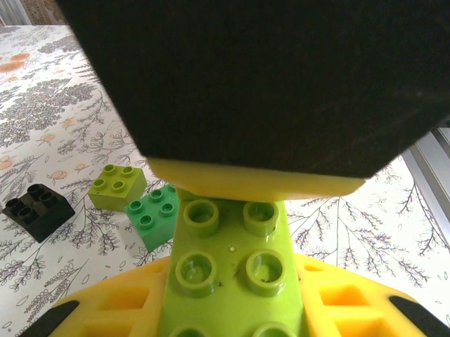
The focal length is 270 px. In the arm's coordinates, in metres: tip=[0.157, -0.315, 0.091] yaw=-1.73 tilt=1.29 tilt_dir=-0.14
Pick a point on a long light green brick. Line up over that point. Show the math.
Long light green brick: at (225, 267)
Going straight down, the gripper lands at: (232, 269)
Gap right in the picture: about 0.000 m
Gap up in the picture: about -0.013 m
Picture right, in the arm's axes = (cos(yaw), sin(yaw)) = (cos(-1.73), sin(-1.73)) = (-0.159, -0.987)
Picture up, in the arm's axes = (-sin(yaw), cos(yaw)) = (0.987, -0.159)
Move = gap right * picture right + gap up * picture up = 0.000 * (-0.159, -0.987) + (-0.013) * (0.987, -0.159) = (-0.013, 0.002) m
New position = tip + move = (0.157, -0.315) + (-0.013, 0.002) = (0.144, -0.313) m
Distance to move = sqrt((-0.013)^2 + 0.002^2) = 0.013 m
Lined up to begin with (within 0.02 m)? 0.013 < 0.02, so yes
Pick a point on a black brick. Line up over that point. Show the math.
Black brick: at (36, 208)
Going straight down, the gripper lands at: (232, 269)
Gap right in the picture: about -0.143 m
Gap up in the picture: about 0.079 m
Picture right, in the arm's axes = (cos(yaw), sin(yaw)) = (cos(-1.73), sin(-1.73)) = (-0.159, -0.987)
Picture up, in the arm's axes = (-sin(yaw), cos(yaw)) = (0.987, -0.159)
Move = gap right * picture right + gap up * picture up = -0.143 * (-0.159, -0.987) + 0.079 * (0.987, -0.159) = (0.101, 0.129) m
New position = tip + move = (0.157, -0.315) + (0.101, 0.129) = (0.258, -0.186) m
Distance to move = sqrt(0.101^2 + 0.129^2) = 0.164 m
Lined up to begin with (within 0.02 m)? 0.164 >= 0.02, so no
